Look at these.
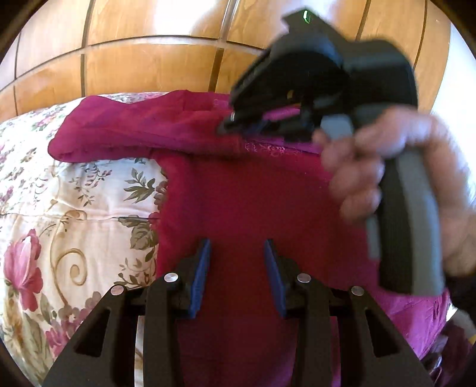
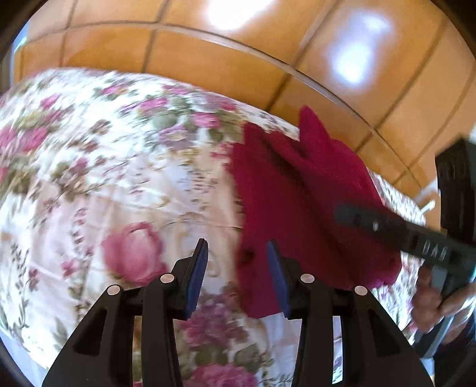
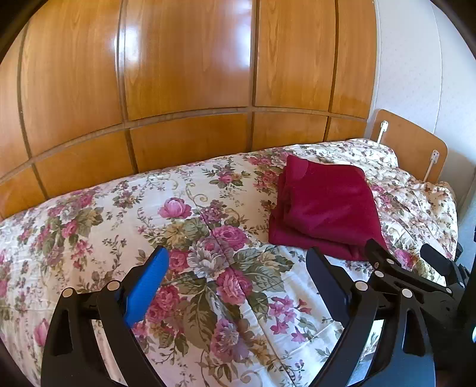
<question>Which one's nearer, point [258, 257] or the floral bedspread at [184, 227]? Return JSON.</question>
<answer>{"result": "point [258, 257]"}</answer>
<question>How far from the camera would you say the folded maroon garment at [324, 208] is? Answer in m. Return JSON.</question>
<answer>{"result_m": 0.261}</answer>
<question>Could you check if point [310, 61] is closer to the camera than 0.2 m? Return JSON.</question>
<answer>{"result": false}</answer>
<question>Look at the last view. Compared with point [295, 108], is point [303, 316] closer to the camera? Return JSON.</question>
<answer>{"result": true}</answer>
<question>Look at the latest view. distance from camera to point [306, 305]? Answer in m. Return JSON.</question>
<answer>{"result_m": 0.200}</answer>
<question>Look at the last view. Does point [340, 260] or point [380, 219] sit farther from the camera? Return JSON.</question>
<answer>{"result": "point [380, 219]"}</answer>
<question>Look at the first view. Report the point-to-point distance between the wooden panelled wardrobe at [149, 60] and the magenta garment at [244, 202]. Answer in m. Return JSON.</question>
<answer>{"result_m": 0.465}</answer>
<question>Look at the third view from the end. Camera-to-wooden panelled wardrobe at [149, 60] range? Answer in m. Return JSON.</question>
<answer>{"result_m": 0.329}</answer>
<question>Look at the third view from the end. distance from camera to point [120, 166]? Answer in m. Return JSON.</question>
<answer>{"result_m": 0.161}</answer>
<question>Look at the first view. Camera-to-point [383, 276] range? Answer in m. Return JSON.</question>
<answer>{"result_m": 0.064}</answer>
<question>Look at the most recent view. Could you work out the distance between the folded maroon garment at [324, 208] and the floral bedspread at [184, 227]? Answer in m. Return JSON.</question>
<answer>{"result_m": 0.234}</answer>
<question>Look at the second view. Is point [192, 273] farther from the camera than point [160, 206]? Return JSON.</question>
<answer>{"result": false}</answer>
